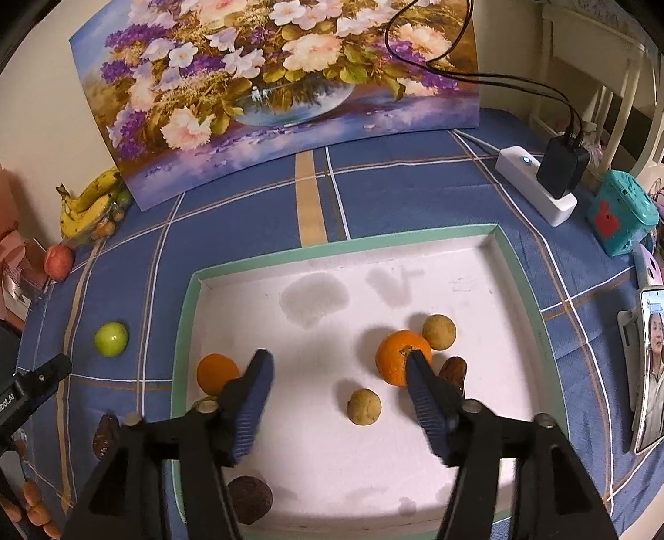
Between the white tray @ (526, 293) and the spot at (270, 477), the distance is 245 millimetres.
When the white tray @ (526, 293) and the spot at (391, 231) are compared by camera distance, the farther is the spot at (391, 231).
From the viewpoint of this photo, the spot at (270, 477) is 150 millimetres away.
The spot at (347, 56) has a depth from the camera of 266 millimetres.
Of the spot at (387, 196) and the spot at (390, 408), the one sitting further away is the spot at (387, 196).
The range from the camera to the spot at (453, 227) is 209 millimetres.
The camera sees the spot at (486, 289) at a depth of 203 millimetres.
